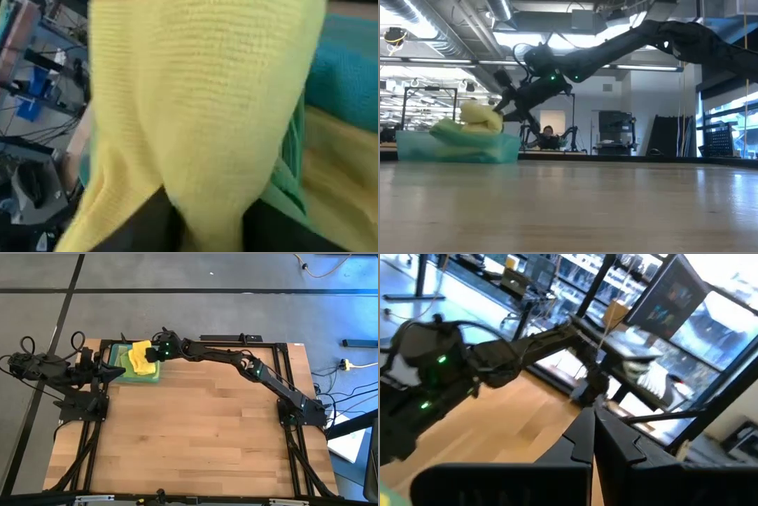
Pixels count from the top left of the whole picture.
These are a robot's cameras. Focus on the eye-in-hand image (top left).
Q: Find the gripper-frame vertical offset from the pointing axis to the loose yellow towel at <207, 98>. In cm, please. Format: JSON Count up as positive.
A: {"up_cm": 3.9}
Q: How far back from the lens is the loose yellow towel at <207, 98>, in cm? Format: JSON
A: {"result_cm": 7.6}
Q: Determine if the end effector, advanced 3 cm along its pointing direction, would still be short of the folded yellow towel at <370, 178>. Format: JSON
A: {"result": false}
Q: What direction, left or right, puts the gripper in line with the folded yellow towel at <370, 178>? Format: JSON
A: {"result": "right"}
